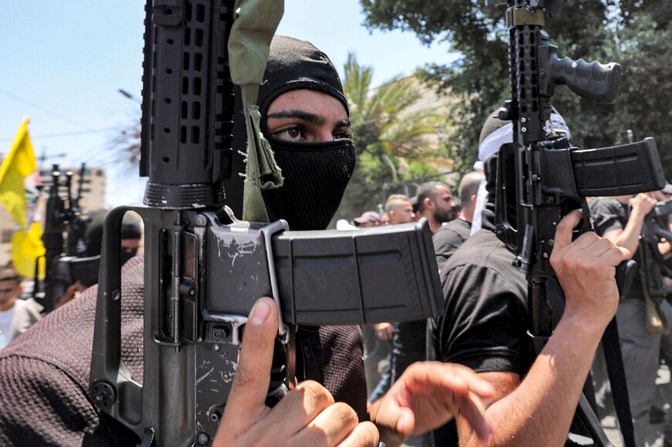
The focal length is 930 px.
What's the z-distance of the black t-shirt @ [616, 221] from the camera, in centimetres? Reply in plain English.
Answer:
The z-distance from the camera to the black t-shirt @ [616, 221] is 384.1 cm.
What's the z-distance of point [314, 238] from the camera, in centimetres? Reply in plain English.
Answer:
The z-distance from the camera to point [314, 238] is 196.9 cm.
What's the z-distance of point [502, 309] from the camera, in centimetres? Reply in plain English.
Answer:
The z-distance from the camera to point [502, 309] is 240.7 cm.
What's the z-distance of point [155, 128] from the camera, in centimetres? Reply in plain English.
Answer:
The z-distance from the camera to point [155, 128] is 200.4 cm.
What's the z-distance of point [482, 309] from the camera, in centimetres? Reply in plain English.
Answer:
The z-distance from the camera to point [482, 309] is 238.4 cm.
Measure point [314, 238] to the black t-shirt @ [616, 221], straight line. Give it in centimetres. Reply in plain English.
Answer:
The actual distance between point [314, 238] and the black t-shirt @ [616, 221] is close to 222.2 cm.
